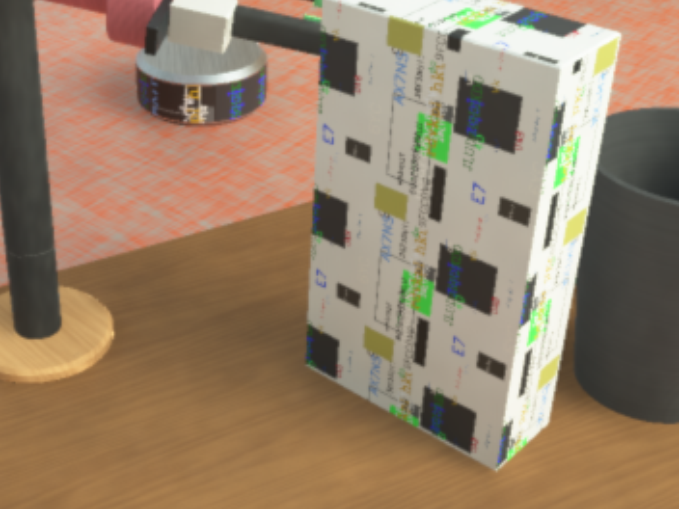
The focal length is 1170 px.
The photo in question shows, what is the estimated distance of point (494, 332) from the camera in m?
0.45

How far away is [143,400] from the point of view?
1.661 ft

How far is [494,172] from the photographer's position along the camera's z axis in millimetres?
423

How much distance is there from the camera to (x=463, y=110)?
1.380 ft

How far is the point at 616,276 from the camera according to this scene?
0.48 meters

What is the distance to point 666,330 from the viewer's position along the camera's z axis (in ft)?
1.59

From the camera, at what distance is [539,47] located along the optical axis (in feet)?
1.32
